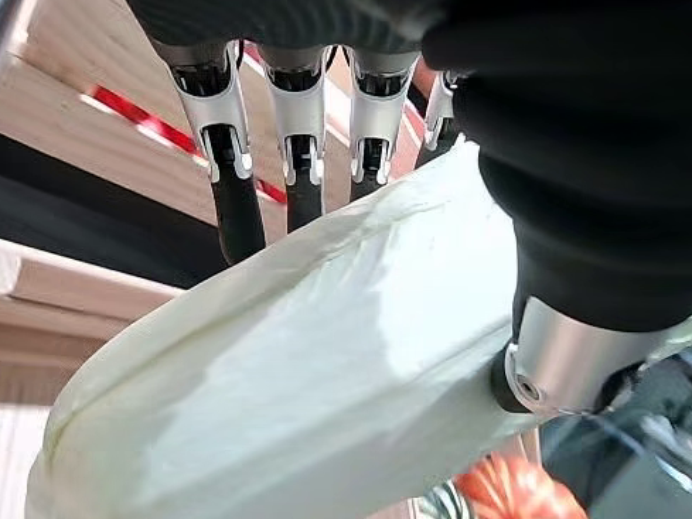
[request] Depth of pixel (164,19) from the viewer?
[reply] ~8.1 centimetres
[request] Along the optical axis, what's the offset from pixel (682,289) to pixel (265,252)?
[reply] ~6.2 centimetres
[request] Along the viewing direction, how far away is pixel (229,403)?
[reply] ~11.0 centimetres
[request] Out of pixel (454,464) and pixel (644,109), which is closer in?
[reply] Pixel (644,109)
